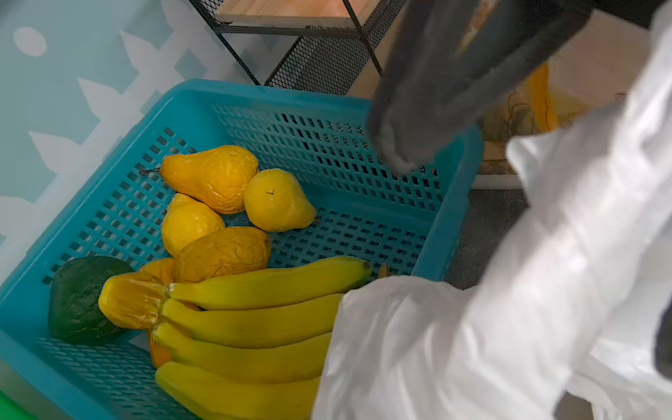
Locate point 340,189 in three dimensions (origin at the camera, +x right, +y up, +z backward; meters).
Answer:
(0.008, 0.019, -0.431)

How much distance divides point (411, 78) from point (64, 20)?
0.464 metres

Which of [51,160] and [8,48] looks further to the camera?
[51,160]

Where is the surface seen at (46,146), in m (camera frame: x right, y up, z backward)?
(-0.240, 0.050, -0.442)

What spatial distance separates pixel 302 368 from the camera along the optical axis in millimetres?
316

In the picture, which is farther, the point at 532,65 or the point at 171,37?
the point at 171,37

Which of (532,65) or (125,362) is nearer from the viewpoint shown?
(532,65)

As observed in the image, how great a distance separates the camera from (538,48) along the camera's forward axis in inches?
3.61

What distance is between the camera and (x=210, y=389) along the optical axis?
294 mm

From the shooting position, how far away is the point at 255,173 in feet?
1.535

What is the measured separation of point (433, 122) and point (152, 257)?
0.450 metres

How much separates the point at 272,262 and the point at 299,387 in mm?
168

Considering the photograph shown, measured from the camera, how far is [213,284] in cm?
38.4

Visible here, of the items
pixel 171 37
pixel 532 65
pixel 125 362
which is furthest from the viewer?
pixel 171 37

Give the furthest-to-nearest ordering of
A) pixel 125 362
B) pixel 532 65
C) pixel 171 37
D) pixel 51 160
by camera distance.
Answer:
pixel 171 37, pixel 51 160, pixel 125 362, pixel 532 65

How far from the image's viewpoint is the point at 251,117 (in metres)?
0.440

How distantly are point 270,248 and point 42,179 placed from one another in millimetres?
195

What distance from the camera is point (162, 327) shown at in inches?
13.69

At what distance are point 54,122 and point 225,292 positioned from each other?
0.690 feet

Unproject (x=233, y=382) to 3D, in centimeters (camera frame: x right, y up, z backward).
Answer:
(-6.3, -10.6, -29.7)

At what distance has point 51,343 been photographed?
15.36 inches

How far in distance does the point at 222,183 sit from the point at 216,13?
14.1cm

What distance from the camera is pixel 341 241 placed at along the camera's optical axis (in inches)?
16.21
